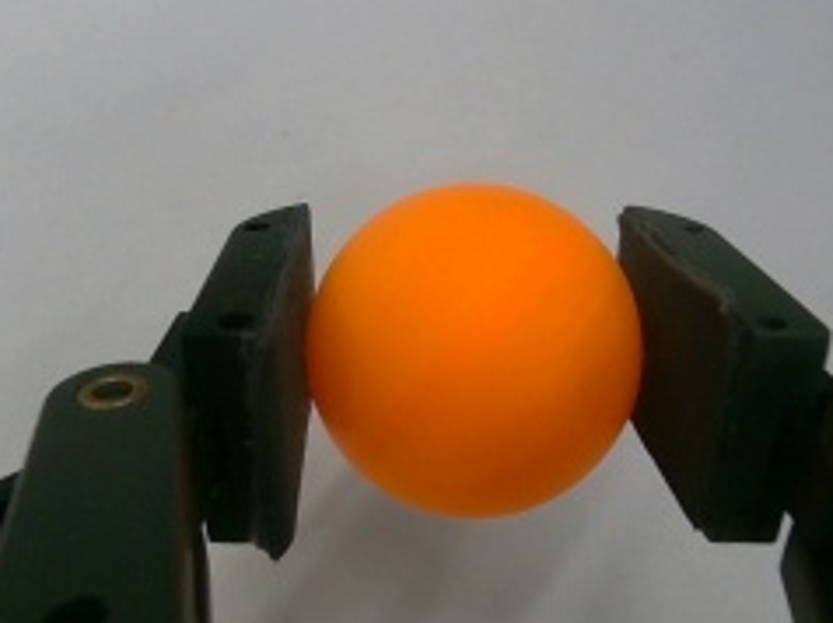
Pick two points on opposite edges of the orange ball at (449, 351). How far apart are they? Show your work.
True size ≈ 4.3 cm
Edges: (309, 351), (642, 351)
Apparent size = 642 − 309 = 333 px
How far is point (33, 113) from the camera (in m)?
0.160
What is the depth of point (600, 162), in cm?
17.3
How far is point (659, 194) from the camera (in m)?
0.171
